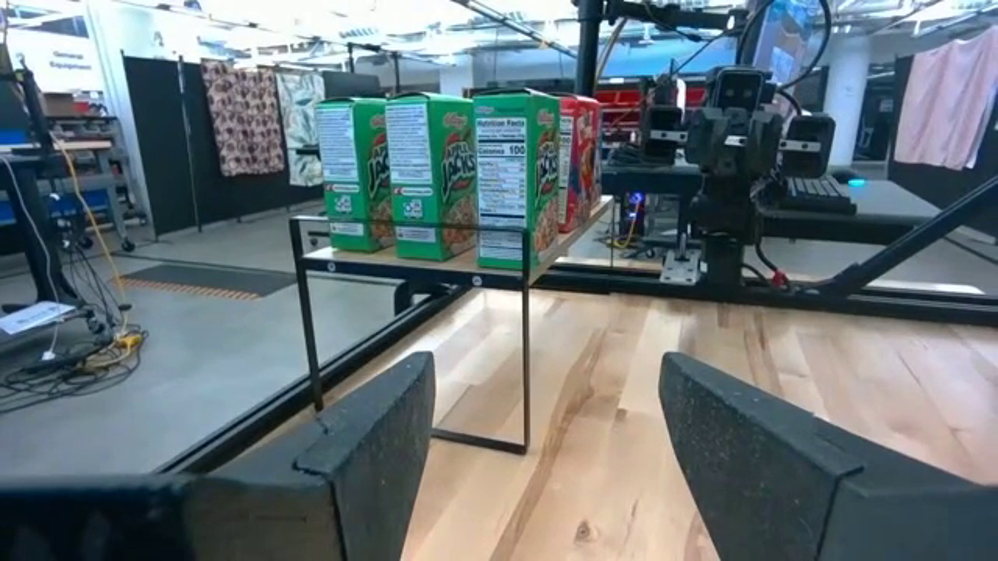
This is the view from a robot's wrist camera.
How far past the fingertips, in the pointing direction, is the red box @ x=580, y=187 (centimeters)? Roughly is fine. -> 40 centimeters
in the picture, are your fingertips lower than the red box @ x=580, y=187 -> yes
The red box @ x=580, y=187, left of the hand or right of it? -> right
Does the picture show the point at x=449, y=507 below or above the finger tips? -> below
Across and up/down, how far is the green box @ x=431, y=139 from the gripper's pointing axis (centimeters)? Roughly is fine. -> 6 centimeters left and 3 centimeters up
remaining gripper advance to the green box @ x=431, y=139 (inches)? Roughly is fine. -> 11 inches
